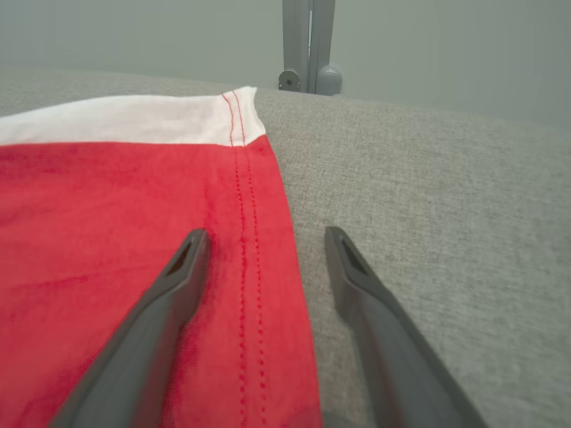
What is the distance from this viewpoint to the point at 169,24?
0.436 metres

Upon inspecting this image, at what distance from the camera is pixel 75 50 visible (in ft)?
1.680

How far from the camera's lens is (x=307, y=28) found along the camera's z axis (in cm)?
39.8

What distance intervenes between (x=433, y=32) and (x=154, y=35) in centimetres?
41.4

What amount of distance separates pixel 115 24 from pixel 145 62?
72 mm

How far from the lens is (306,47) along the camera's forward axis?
0.417 meters

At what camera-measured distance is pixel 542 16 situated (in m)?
0.312

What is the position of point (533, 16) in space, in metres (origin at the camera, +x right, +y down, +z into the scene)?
(0.261, -0.208, 0.314)

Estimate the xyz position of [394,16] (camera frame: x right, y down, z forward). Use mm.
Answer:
(131, -239, 359)

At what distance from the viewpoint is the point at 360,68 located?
0.415 m

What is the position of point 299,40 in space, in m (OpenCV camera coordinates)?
(0.019, -0.247, 0.411)

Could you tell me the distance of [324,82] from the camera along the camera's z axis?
1.439 feet

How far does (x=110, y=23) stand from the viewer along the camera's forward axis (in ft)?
1.500

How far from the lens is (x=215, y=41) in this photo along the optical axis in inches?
17.40
